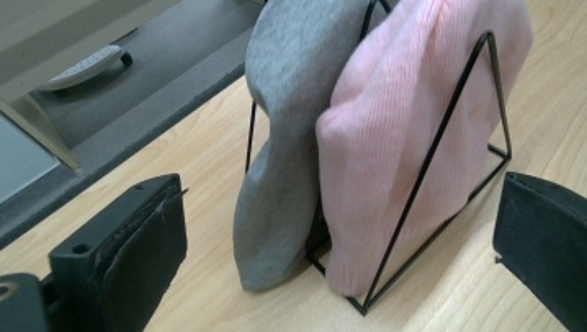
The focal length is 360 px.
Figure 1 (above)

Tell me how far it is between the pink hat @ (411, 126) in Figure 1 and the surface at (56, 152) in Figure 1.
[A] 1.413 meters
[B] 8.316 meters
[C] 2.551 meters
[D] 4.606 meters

[A]

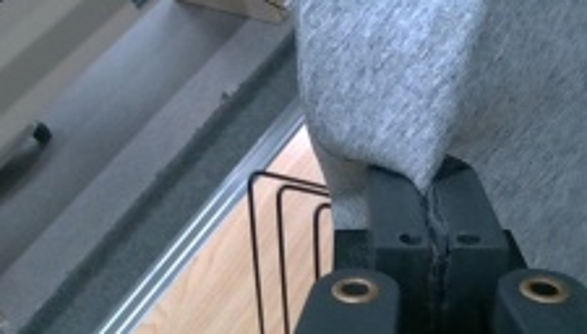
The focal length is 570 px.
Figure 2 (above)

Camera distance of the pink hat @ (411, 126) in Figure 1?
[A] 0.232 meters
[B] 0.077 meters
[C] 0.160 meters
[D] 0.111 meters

[C]

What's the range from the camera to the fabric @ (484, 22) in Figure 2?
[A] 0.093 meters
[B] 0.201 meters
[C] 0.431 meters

[A]

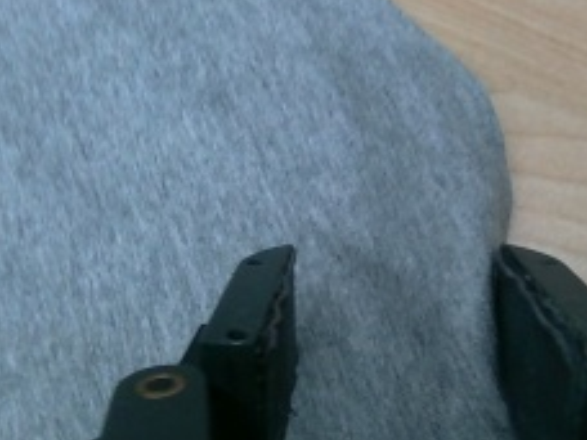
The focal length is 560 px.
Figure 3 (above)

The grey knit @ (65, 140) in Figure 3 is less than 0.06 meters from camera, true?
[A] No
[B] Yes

[A]

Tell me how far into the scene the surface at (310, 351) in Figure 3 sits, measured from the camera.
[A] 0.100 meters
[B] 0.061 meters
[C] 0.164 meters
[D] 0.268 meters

[A]

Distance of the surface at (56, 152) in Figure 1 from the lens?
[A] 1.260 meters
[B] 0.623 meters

[A]

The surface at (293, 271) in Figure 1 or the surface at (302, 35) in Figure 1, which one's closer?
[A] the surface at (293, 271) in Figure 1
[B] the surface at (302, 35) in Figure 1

[B]

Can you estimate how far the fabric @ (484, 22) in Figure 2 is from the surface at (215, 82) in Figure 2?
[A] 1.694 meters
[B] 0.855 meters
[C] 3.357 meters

[A]

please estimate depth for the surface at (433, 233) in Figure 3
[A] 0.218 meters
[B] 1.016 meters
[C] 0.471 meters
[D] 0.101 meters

[D]

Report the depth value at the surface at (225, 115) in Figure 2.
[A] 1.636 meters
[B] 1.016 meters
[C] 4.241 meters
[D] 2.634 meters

[A]

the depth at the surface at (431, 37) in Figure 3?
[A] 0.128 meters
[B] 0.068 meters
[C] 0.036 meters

[A]

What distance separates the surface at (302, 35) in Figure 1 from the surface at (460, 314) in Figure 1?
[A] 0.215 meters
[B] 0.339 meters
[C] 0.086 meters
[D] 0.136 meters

[A]

